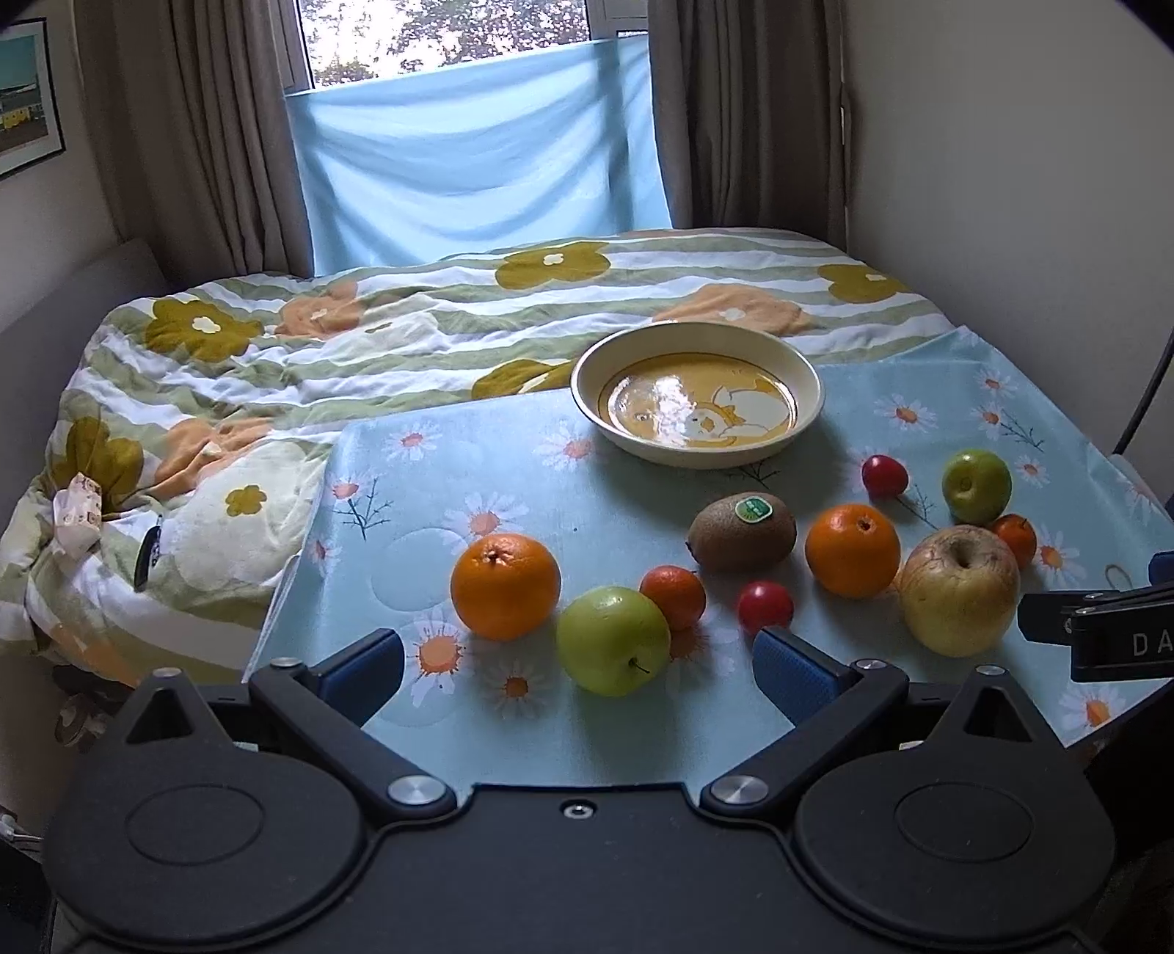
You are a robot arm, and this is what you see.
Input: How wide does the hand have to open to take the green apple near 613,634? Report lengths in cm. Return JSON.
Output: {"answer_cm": 5.4}
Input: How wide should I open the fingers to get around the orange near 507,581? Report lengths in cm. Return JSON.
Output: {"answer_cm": 6.0}
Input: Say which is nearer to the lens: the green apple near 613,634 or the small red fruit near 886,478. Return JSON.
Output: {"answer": "green apple"}
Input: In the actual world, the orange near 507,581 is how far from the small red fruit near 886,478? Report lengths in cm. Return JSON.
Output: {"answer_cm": 26.4}
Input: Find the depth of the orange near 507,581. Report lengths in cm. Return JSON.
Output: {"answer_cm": 28.0}
